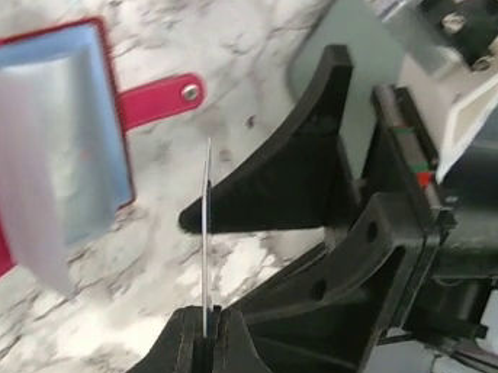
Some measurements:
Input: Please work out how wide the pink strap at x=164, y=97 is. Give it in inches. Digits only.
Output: 0.8
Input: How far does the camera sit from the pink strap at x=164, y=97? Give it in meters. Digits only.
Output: 0.328
